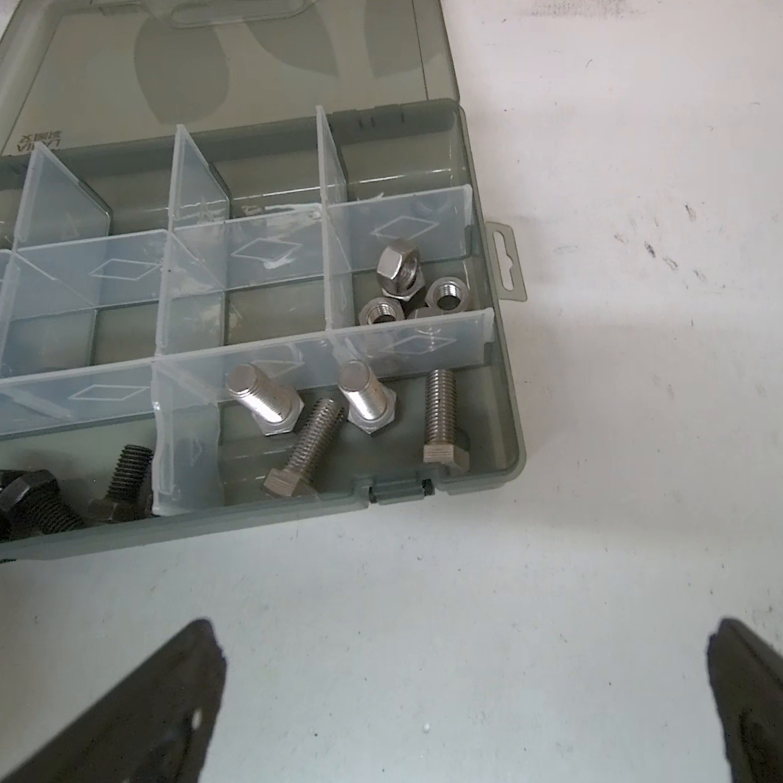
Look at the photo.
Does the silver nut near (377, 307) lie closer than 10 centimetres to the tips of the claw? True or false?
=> False
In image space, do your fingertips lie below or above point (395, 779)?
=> Above
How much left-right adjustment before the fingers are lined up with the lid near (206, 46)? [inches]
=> 7.6 inches to the left
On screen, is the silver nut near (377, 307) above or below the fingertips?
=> Above
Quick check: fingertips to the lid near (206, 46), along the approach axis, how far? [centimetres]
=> About 36.9 centimetres
